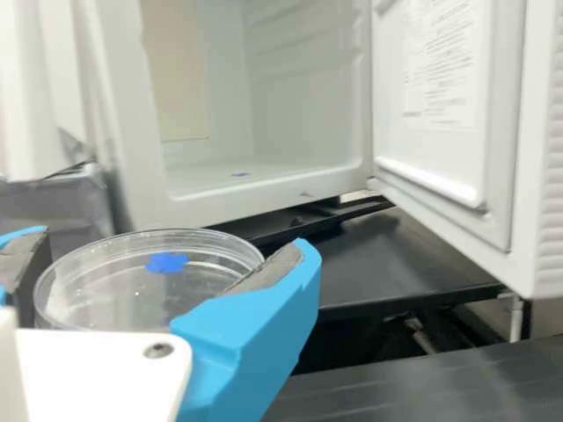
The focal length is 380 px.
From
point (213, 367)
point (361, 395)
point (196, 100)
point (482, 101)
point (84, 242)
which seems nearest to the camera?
point (213, 367)

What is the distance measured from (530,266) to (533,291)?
0.045ft

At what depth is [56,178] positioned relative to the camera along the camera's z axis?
0.299m

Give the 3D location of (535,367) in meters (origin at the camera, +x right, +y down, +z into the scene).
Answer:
(0.142, 0.089, 0.221)

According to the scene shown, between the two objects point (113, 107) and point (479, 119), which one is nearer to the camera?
point (479, 119)

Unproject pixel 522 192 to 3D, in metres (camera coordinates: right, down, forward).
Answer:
(0.136, -0.011, 0.222)

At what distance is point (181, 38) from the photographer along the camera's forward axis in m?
0.641

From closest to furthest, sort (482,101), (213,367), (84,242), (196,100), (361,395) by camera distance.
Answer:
(213,367) < (361,395) < (482,101) < (84,242) < (196,100)

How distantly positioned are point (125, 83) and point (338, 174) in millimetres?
267

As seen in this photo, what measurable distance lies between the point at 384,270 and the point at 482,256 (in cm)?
9.4

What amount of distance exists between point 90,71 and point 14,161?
4.27 inches

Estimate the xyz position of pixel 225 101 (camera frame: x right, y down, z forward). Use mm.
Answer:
(-108, -198, 694)

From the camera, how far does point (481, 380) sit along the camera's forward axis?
209 millimetres

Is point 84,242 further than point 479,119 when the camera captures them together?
Yes

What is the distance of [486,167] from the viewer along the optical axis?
0.812ft

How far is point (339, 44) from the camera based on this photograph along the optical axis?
1.655ft

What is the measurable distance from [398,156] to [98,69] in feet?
0.983

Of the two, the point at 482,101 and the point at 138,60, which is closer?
the point at 482,101

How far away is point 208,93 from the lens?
0.679 metres

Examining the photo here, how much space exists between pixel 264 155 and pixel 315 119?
155mm

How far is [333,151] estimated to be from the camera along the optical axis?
0.551m

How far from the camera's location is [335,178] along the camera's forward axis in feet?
1.598

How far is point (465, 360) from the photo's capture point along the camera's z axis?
0.735 ft
